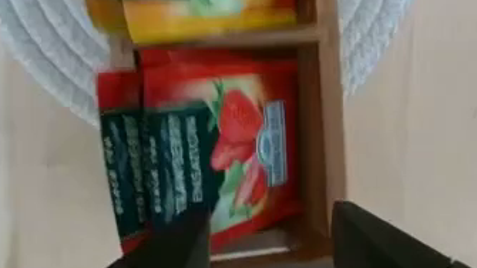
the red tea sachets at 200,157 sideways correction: 2 centimetres to the left
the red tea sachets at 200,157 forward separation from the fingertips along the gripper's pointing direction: 5 centimetres
